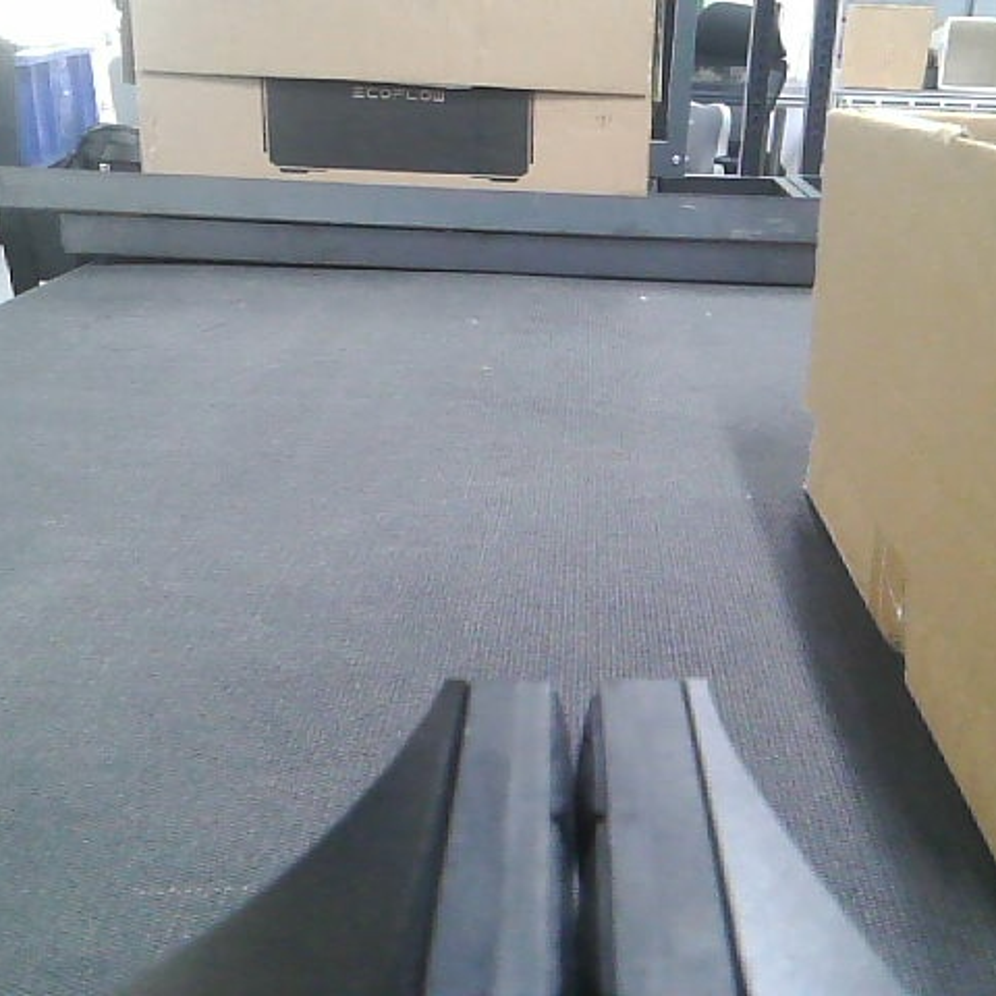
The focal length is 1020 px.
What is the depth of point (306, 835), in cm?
29.8
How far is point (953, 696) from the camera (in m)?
0.327
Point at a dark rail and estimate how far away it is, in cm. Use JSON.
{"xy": [395, 218], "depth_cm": 99.9}
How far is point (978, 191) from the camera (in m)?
0.295
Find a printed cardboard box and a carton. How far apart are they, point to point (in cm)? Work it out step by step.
Printed cardboard box: at (395, 94), depth ≈ 101.8 cm
Carton: at (994, 459), depth ≈ 28.5 cm
Offset in the image plane ≈ 45.6 cm
Depth offset = 101.8 − 28.5 = 73.3 cm
Distance = √(offset in the image plane² + depth offset²) = √(45.6² + 73.3²) = 86.3 cm
